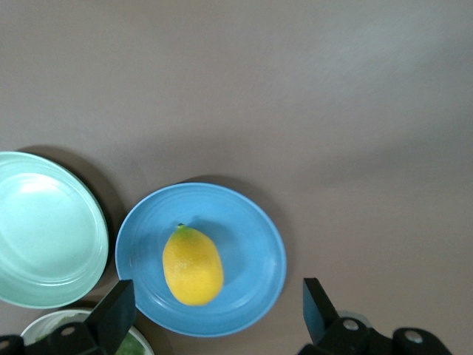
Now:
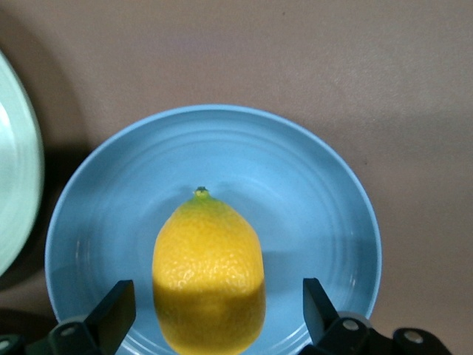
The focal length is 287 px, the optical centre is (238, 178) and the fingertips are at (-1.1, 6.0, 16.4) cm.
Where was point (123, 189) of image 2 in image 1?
[145, 228]
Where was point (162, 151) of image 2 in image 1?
[160, 206]
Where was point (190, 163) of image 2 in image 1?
[175, 209]
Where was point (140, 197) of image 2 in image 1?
[155, 230]
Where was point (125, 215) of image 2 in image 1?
[149, 240]
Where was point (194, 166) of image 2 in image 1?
[177, 210]
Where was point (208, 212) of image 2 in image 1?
[182, 236]
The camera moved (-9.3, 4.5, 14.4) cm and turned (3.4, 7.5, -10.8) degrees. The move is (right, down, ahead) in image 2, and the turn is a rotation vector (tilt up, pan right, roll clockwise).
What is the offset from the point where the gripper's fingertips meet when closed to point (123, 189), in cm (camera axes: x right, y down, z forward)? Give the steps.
Same point in image 1: (145, 228)
Lens distortion: small
Without the rotation = (145, 228) rotated by (-3.4, -7.5, 10.8) degrees = (90, 226)
Parallax in y = 226 - 189 = 37 px
Pixels from centre = 226 - 178 = 48 px
Depth = (focal length * move down - pixels from centre * move ahead) / parallax = (287 * 4.5 - 48 * 14.4) / 37 = (1291.5 - 691.2) / 37 = 600.3 / 37 = 16.2 cm
Right of the camera = (x - centre x) * depth / focal length = (123 - 238) * 16.2 / 287 = -6.5 cm
Down from the camera = (y - centre y) * depth / focal length = (189 - 178) * 16.2 / 287 = 0.6 cm
From the fingertips = (right, down, depth) - fingertips = (-6.5, 0.6, 16.2) - (-1.1, 6.0, 16.4) = (-5.4, -5.4, -0.2) cm
Would closing now pinch that exact spot? no
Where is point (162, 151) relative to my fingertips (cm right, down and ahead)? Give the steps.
Same point in image 1: (160, 206)
Lens distortion: small
Without the rotation = (160, 206) rotated by (-3.4, -7.5, 10.8) degrees = (112, 205)
Parallax in y = 205 - 151 = 54 px
Pixels from centre = 205 - 178 = 27 px
Depth = (focal length * move down - pixels from centre * move ahead) / parallax = (287 * 4.5 - 27 * 14.4) / 54 = (1291.5 - 388.8) / 54 = 902.7 / 54 = 16.7 cm
Right of the camera = (x - centre x) * depth / focal length = (162 - 238) * 16.7 / 287 = -4.4 cm
Down from the camera = (y - centre y) * depth / focal length = (151 - 178) * 16.7 / 287 = -1.6 cm
From the fingertips = (right, down, depth) - fingertips = (-4.4, -1.6, 16.7) - (-1.1, 6.0, 16.4) = (-3.3, -7.6, 0.3) cm
Would closing now pinch that exact spot? no
